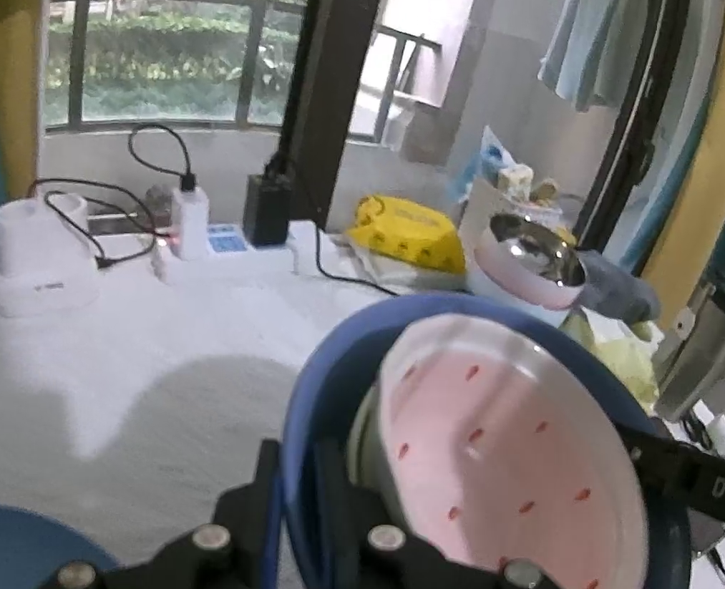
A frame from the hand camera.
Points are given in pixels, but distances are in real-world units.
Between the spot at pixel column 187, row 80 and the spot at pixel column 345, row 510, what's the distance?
Approx. 59.8cm

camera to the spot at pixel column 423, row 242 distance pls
Approx. 48.5cm

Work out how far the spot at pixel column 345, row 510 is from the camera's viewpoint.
Approx. 8.6cm

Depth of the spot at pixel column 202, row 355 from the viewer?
Approx. 32.1cm

